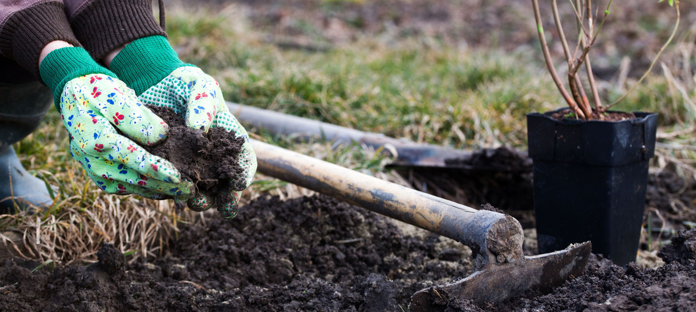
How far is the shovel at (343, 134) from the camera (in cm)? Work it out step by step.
Endpoints: (231, 113), (529, 165)
Physical span ≈ 37.5 cm
Span in pixels = √((529 - 231)² + (165 - 113)²) = 303 px
Focal length ≈ 2170 px
Distance = focal length × physical span / span in pixels = 2170 × 37.5 / 303 = 268.6 cm
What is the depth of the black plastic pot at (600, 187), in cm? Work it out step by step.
Endpoints: (621, 120), (621, 266)
Physical span ≈ 15.8 cm
Span in pixels = 266 - 120 = 146 px
Distance = focal length × physical span / span in pixels = 2170 × 15.8 / 146 = 234.8 cm
